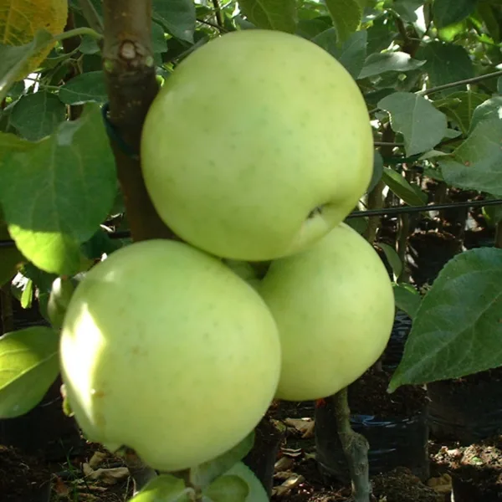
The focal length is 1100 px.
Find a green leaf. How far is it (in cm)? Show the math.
Pixel: (415, 120)
Edges: (390, 94), (437, 143)
Size in the image = sqrt((437 - 390)^2 + (143 - 94)^2) = 68 px
Real size: about 4.2 cm
Depth = focal length * real size / size in the image = 1100 * 4.2 / 68 = 67.9 cm
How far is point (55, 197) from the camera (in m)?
0.472
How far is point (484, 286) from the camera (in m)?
0.563
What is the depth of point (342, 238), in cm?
52.2
